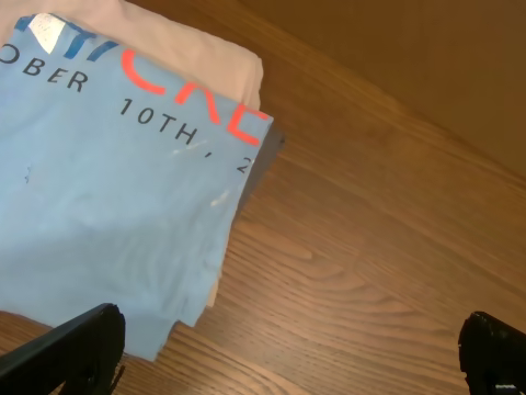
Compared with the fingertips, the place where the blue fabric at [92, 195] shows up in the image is higher.
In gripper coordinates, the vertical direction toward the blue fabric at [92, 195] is down.
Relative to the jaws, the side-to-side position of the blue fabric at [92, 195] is 152 mm to the left.
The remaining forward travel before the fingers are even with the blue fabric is 169 mm.
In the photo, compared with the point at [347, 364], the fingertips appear higher.
